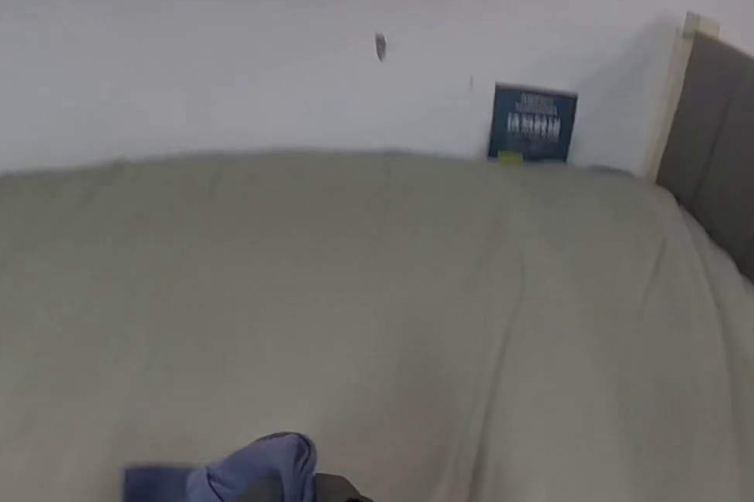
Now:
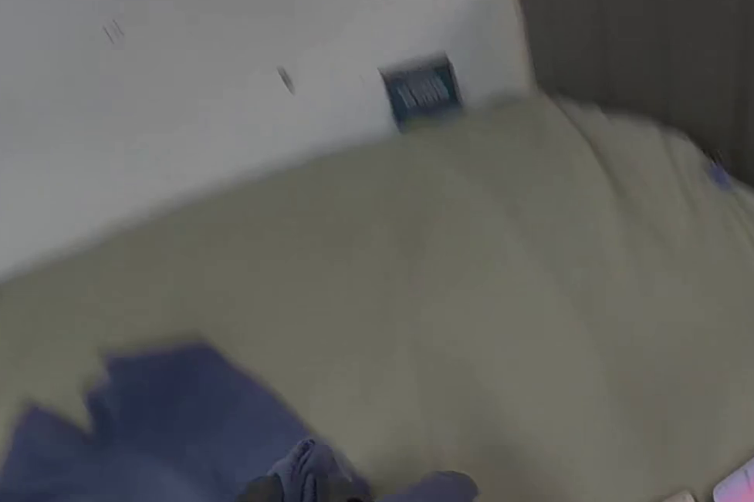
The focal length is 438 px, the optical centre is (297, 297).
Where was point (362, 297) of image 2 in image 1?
[406, 473]
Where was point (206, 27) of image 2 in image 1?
out of view
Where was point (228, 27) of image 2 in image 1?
out of view
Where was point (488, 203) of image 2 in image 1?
[596, 367]
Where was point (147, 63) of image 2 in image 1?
out of view
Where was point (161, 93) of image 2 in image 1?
[221, 18]
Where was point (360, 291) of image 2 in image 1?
[407, 460]
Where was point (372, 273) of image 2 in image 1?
[429, 432]
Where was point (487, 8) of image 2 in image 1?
[642, 61]
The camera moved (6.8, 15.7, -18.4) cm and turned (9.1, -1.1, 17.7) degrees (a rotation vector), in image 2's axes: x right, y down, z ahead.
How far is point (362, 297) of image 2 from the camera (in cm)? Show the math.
In image 1: (406, 473)
Lens distortion: too large to triangulate
Depth ≈ 48.4 cm
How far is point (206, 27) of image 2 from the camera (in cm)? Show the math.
In image 1: out of view, so can't triangulate
Depth ≈ 88.2 cm
